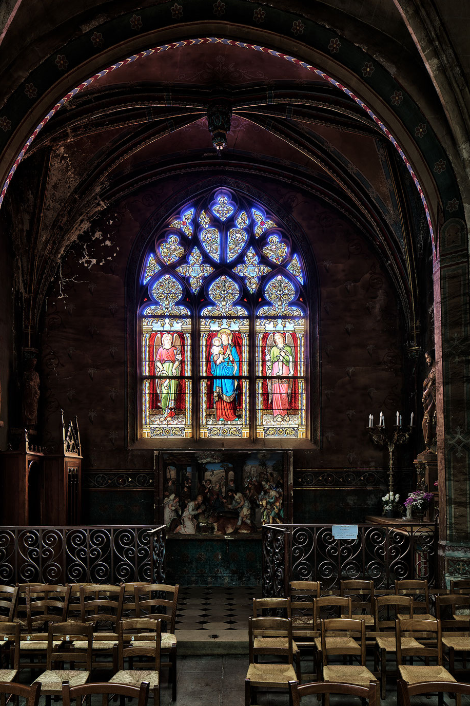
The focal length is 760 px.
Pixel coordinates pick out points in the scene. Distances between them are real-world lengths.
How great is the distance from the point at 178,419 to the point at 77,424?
2.11 metres

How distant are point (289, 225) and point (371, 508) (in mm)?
6117

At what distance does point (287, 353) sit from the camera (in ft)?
53.0

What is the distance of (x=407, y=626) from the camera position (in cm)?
659

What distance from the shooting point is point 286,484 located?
14.7 m

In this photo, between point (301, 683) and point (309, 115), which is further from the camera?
point (309, 115)

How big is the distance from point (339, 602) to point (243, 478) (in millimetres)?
7512

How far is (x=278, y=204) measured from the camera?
53.2 ft

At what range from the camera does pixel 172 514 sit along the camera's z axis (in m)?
14.6

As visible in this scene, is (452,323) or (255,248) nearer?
(452,323)

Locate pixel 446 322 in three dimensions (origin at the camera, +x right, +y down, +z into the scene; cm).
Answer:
(269, -39, 963)

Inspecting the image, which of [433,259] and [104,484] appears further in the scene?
[104,484]

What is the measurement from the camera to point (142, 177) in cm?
1576

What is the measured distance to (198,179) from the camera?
16.2 m

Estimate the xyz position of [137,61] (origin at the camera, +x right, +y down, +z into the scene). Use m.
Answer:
(-1.54, -4.60, 11.85)

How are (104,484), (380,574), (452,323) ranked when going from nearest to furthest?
(452,323) < (380,574) < (104,484)

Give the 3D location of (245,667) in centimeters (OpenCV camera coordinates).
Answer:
(12, 352, 852)

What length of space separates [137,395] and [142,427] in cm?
68

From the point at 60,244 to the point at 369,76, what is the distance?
7.47 m

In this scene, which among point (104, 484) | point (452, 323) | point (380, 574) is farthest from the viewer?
point (104, 484)

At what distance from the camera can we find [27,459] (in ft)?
40.8

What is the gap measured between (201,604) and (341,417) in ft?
17.3

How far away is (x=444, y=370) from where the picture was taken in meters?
9.57
